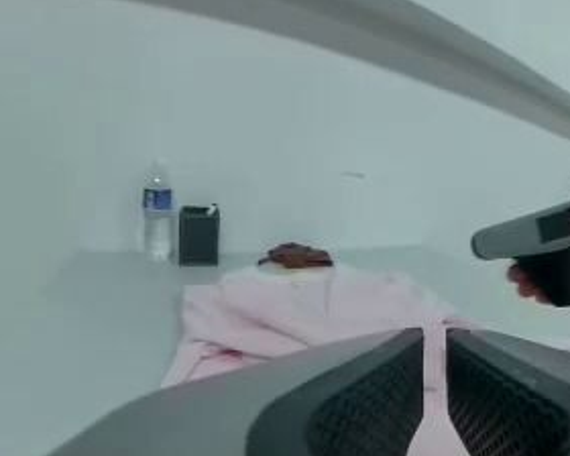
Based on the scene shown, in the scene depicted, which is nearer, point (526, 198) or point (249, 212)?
point (249, 212)

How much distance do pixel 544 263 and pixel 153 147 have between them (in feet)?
2.602

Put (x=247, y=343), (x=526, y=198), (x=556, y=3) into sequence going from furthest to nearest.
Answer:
(x=526, y=198) → (x=556, y=3) → (x=247, y=343)

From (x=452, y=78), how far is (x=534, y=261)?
93.0cm

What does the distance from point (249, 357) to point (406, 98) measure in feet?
2.681

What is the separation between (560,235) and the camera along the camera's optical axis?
0.156 m

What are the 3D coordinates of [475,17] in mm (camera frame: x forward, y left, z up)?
(656, -509, 639)

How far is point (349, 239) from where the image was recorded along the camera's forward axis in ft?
3.051

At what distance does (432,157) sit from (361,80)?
1.188 ft

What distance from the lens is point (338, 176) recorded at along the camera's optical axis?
0.869 m

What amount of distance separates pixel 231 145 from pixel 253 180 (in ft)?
0.335

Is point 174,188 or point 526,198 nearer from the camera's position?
point 174,188

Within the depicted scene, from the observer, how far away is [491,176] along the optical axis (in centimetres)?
101.1

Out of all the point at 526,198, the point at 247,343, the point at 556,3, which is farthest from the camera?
the point at 526,198

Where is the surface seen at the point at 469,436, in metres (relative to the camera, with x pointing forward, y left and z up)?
(0.083, -0.054, -0.075)

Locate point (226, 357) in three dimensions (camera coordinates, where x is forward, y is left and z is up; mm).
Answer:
(417, 81, -164)

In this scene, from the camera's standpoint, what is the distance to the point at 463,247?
106.2 centimetres

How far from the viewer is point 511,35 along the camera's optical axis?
69.6 centimetres

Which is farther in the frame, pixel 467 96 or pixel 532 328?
pixel 467 96

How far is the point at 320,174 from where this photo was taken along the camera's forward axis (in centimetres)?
85.7

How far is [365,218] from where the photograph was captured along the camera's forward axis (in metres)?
0.927

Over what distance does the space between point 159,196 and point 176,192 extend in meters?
0.064

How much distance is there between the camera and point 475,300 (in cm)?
57.5
